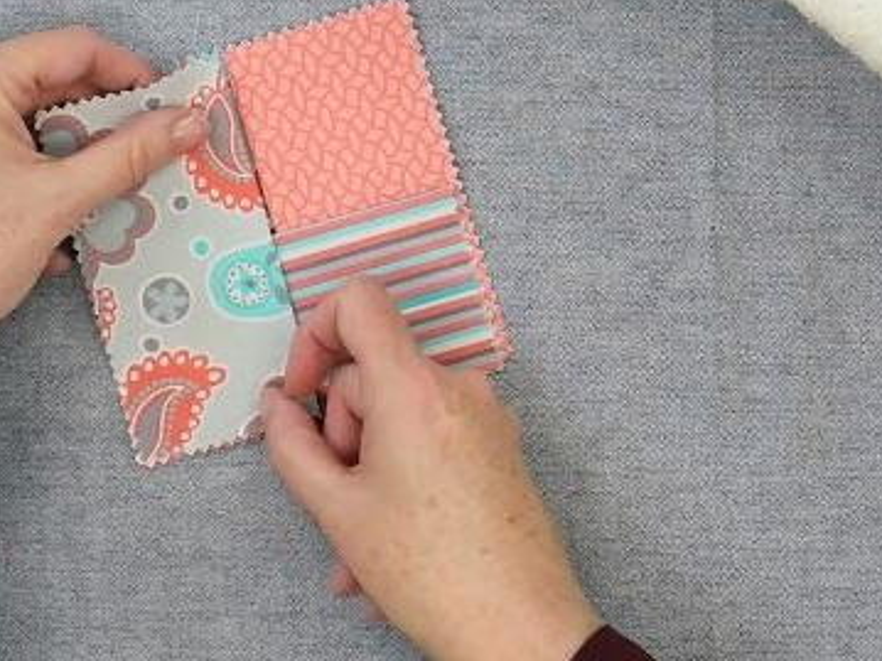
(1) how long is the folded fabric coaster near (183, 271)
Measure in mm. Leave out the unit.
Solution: 124
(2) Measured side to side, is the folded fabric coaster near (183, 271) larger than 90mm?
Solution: No
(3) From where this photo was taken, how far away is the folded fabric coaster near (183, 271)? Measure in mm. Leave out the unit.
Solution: 748
